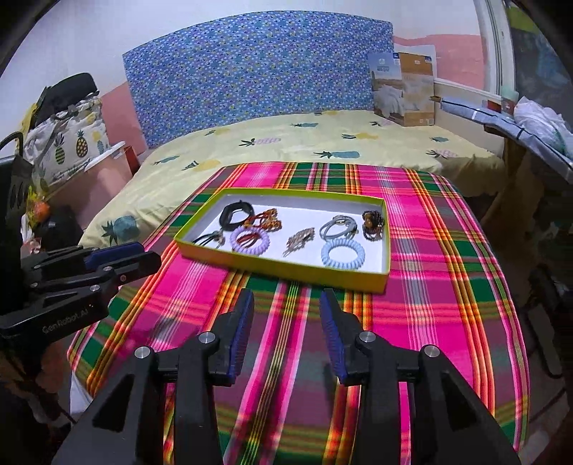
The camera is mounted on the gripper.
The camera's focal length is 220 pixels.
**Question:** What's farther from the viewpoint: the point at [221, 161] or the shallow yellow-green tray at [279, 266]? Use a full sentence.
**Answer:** Measured from the camera, the farther of the point at [221, 161] and the shallow yellow-green tray at [279, 266] is the point at [221, 161].

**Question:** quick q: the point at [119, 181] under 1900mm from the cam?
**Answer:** Yes.

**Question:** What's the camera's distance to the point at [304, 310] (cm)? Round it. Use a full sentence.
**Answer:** The camera sees the point at [304, 310] at a depth of 22cm.

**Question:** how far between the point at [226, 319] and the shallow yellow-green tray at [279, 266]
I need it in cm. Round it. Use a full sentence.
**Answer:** The point at [226, 319] and the shallow yellow-green tray at [279, 266] are 14cm apart.

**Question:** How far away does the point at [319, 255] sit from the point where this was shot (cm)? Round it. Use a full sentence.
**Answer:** The camera sees the point at [319, 255] at a depth of 27cm.

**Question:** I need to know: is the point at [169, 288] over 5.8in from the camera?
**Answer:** Yes.

